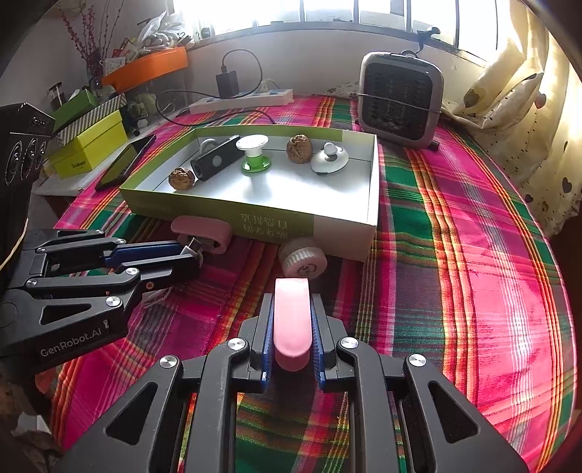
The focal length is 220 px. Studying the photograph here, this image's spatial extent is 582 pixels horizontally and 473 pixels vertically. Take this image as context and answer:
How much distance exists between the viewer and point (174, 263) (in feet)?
0.404

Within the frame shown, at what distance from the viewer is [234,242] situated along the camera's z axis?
0.552 ft

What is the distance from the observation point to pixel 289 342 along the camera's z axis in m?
0.092

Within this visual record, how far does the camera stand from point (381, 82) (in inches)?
8.62

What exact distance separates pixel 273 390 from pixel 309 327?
0.141 feet

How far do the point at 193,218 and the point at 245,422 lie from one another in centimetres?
14.1

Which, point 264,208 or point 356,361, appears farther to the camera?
point 264,208

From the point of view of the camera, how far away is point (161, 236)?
0.180 meters

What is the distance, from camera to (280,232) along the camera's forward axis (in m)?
0.148

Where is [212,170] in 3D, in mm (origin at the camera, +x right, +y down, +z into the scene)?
(-84, -81, 227)

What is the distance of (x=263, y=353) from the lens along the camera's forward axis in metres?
0.074

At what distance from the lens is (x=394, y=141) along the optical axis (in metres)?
0.269

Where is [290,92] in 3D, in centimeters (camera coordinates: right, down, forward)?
(0.3, -34.6, 42.6)

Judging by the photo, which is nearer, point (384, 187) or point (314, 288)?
point (314, 288)

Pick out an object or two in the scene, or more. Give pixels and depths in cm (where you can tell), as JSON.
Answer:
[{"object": "white ribbed cap", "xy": [304, 260], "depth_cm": 12.4}, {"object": "orange tray", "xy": [146, 67]}]

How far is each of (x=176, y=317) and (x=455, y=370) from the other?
0.599ft

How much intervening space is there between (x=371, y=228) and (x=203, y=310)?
115 millimetres

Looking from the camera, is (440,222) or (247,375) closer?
(247,375)
